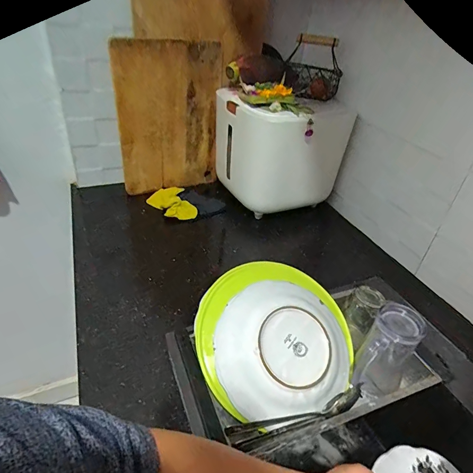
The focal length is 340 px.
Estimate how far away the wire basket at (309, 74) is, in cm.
75.7
